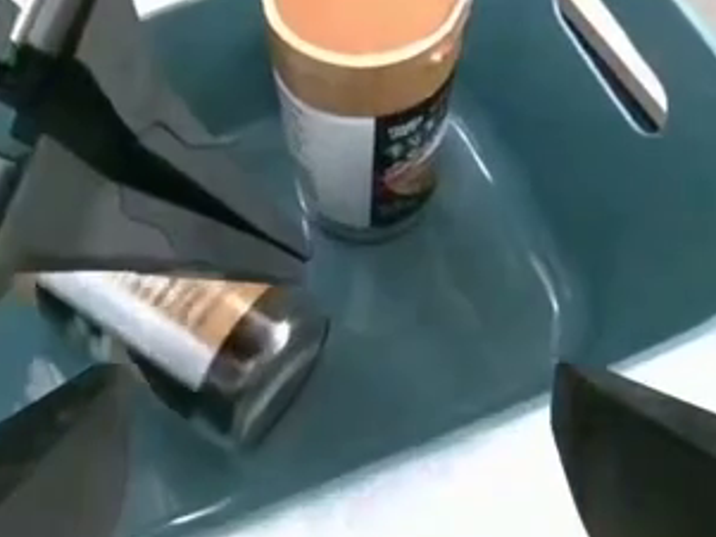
(1) Compute the depth of the blue bin located at 671,188 in camera coordinates. Measure in centimetres. Answer in a sentence.
Solution: The range from the camera to the blue bin located at 671,188 is 22.7 centimetres.
(2) How far into the scene is the point at 531,115, counting from the camera, in centimetres? Answer in a sentence.
Solution: The range from the camera to the point at 531,115 is 28.8 centimetres.
(3) Along the viewing direction, how far away is the point at 396,139, in centimetres? Tell me briefly.
Solution: The depth of the point at 396,139 is 24.4 centimetres.
(4) What's the as-the-crow-flies distance from the point at 362,226 to the blue bin located at 671,188, in centimetres? Answer in a sentence.
Solution: The point at 362,226 and the blue bin located at 671,188 are 11.1 centimetres apart.
(5) What's the distance between the point at 160,115 and the point at 707,283, in centimetres? Answer in a sentence.
Solution: The real-world distance between the point at 160,115 and the point at 707,283 is approximately 14.0 centimetres.
(6) Work out which of the point at 160,115 and the point at 215,321 is closer to the camera. Answer in a sentence.
Solution: Weighing the point at 160,115 against the point at 215,321 for camera distance, the nearer is the point at 160,115.
(7) Give an estimate of the distance between the point at 688,307 and the point at 215,321. Measure in centimetres. Answer in a sentence.
Solution: The actual distance between the point at 688,307 and the point at 215,321 is close to 12.8 centimetres.
(8) Estimate the true distance between the point at 531,115 and the point at 396,139. Measure in centimetres. Answer in a sentence.
Solution: The 3D distance between the point at 531,115 and the point at 396,139 comes to 6.9 centimetres.
